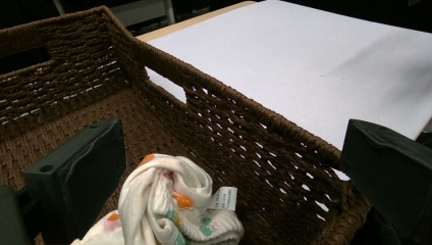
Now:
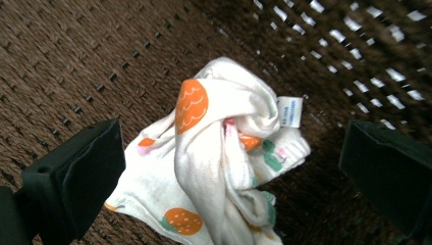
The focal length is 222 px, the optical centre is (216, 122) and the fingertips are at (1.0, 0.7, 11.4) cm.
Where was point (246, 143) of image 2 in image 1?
[178, 199]
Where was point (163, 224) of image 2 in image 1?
out of view
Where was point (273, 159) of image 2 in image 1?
[206, 229]
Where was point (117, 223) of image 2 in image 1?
out of view
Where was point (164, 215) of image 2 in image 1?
out of view
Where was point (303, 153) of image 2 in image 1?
[232, 226]
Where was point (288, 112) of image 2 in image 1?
[226, 198]
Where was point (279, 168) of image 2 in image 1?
[209, 234]
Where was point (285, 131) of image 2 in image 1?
[222, 211]
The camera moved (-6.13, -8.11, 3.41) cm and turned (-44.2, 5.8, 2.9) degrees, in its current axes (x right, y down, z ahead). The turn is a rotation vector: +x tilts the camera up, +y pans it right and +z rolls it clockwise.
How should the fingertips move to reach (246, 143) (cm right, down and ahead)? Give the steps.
Match in image 1: (178, 199)
Lens distortion: small
With the camera's turn undone = (178, 199) rotated by (44.2, -5.8, -2.9) degrees = (151, 21)
Disparity in y = 21 - 143 = -122 px
Pixels from centre = 21 - 122 = -101 px
Depth = (focal length * move down - pixels from centre * move ahead) / disparity = (222 * (-8.11) - (-101) * 3.41) / (-122) = (-1800.42 - (-344.41)) / (-122) = -1456.01 / (-122) = 11.9 cm
Right of the camera = (x - centre x) * depth / focal length = (246 - 216) * 11.9 / 222 = 1.6 cm
Down from the camera = (y - centre y) * depth / focal length = (143 - 122) * 11.9 / 222 = 1.1 cm
Offset = (right, down, depth) - fingertips = (1.6, 1.1, 11.9) - (1.0, 0.7, 11.4) = (0.6, 0.4, 0.5) cm
Between the fingers? maybe
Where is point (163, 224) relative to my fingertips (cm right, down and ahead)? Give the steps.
Match in image 1: out of view, so can't triangulate
Depth by eye: about 14.9 cm
Right of the camera = (x - centre x) * depth / focal length = (163 - 216) * 14.9 / 222 = -3.6 cm
Down from the camera = (y - centre y) * depth / focal length = (224 - 122) * 14.9 / 222 = 6.8 cm
Offset = (right, down, depth) - fingertips = (-3.6, 6.8, 14.9) - (1.0, 0.7, 11.4) = (-4.6, 6.1, 3.5) cm
Between the fingers? no
